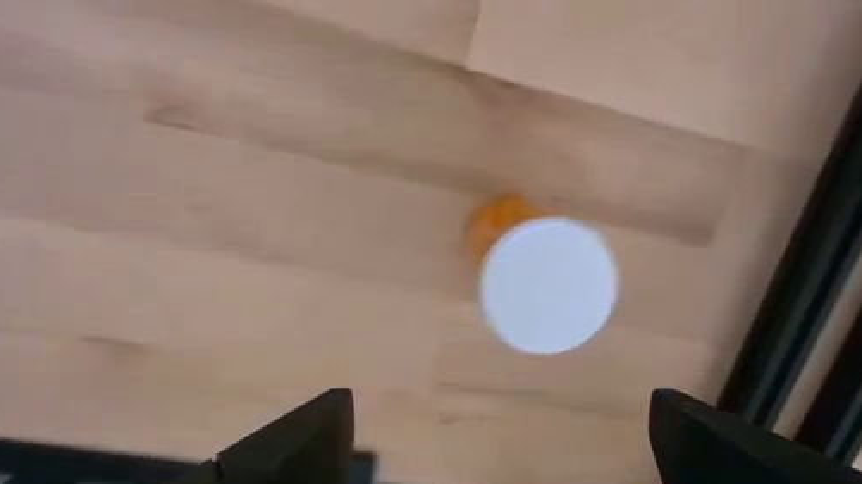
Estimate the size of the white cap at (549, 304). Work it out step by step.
Actual span ≈ 4.4 cm
Opposite edges: (549, 217), (549, 353)
Apparent span = 353 − 217 = 136 px
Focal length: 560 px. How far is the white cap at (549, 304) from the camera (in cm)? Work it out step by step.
Distance from the camera = focal length × actual span ÷ apparent span = 560 × 4.4 ÷ 136 = 18.1 cm
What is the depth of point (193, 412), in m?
0.25
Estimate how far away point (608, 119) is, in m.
0.22
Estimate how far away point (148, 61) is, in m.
0.20
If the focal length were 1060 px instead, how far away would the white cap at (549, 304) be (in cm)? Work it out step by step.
Distance from the camera = focal length × actual span ÷ apparent span = 1060 × 4.4 ÷ 136 = 34.3 cm
